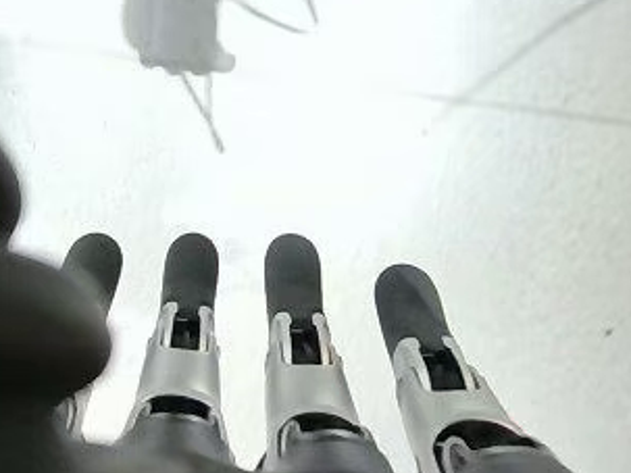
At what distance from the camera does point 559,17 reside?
0.579 metres

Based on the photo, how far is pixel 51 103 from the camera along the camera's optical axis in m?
0.534

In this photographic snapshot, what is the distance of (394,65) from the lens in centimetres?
57.1

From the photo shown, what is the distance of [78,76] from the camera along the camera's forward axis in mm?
531

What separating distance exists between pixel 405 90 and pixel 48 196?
341 millimetres

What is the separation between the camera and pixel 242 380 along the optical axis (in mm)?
633

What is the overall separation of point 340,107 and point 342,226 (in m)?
0.110

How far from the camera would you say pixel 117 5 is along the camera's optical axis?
521 millimetres

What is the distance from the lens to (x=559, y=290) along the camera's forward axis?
648mm

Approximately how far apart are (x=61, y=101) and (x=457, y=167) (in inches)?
14.43

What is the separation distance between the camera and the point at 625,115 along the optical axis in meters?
0.608

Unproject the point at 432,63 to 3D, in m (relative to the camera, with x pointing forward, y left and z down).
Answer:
(0.575, -0.097, -0.150)

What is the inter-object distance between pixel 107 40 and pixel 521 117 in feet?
1.223

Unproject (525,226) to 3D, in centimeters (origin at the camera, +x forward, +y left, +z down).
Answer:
(62.7, -18.8, -0.9)

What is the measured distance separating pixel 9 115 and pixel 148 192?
0.148 m

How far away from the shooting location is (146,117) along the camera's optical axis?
55.0cm

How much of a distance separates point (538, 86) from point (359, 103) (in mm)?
152

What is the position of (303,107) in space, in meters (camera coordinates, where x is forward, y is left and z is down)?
(0.569, 0.012, -0.116)
